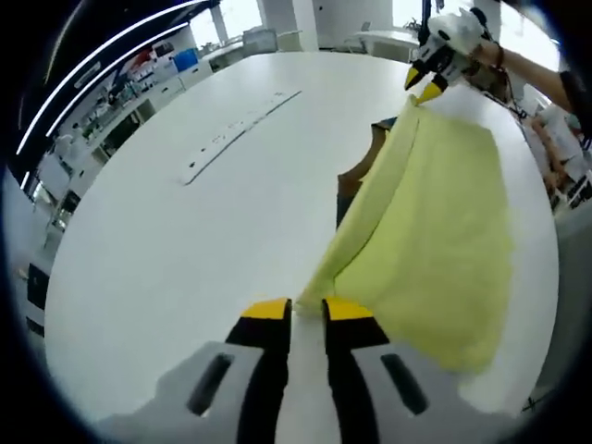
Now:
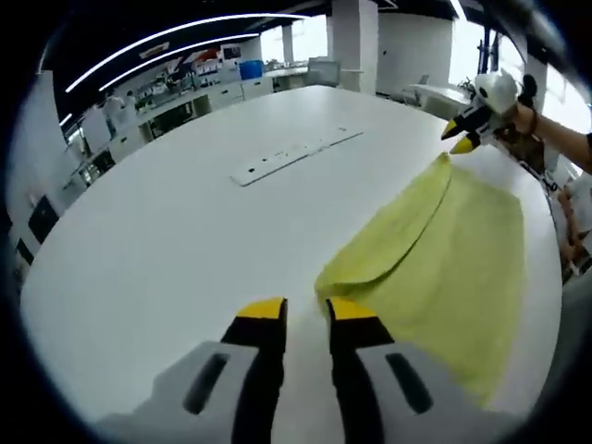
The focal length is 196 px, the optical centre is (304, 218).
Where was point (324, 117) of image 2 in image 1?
[263, 84]
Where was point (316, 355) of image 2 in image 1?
[304, 347]
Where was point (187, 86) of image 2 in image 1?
[128, 96]
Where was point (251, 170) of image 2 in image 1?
[192, 165]
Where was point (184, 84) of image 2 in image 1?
[125, 95]
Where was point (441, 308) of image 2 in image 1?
[428, 266]
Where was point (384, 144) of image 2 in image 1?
[331, 97]
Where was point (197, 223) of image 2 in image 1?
[157, 238]
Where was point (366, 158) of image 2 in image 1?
[313, 116]
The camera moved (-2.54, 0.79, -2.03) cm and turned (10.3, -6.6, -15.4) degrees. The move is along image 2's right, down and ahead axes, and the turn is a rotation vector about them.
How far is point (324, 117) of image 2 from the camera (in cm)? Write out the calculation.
In image 1: (263, 84)
Lens distortion: too large to triangulate
Depth by eye ≈ 49.0 cm
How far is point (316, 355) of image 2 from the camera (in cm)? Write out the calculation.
In image 1: (304, 347)
Lens distortion: too large to triangulate
Depth by eye ≈ 12.7 cm
